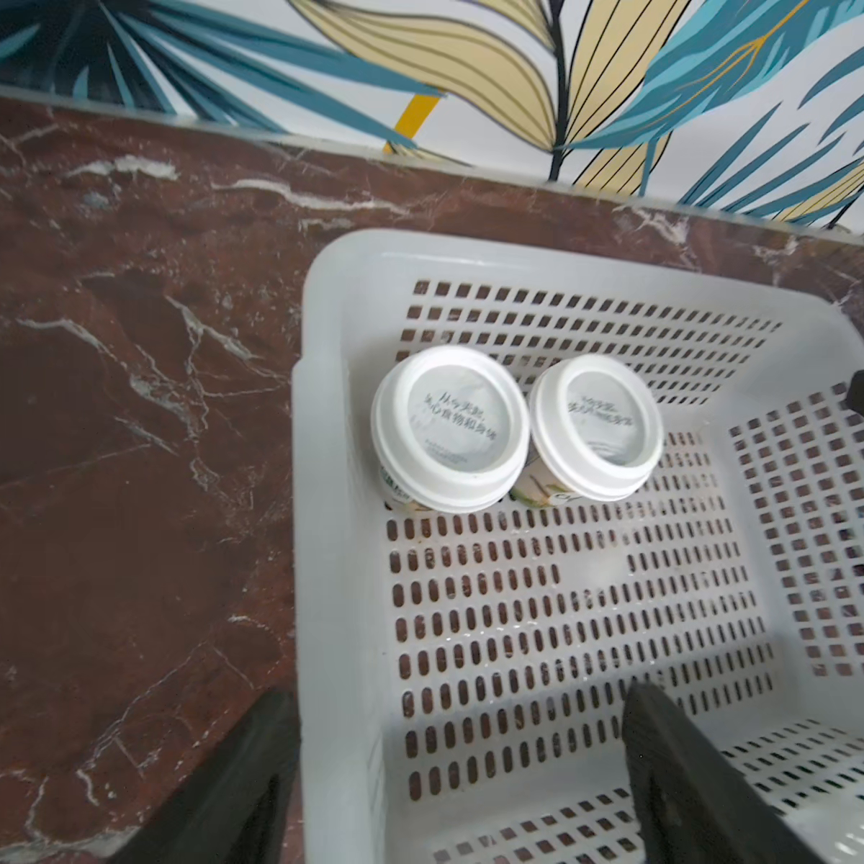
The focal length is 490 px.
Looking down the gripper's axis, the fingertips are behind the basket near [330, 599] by 5 cm.
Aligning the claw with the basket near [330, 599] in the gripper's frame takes 4 cm left and 2 cm down.
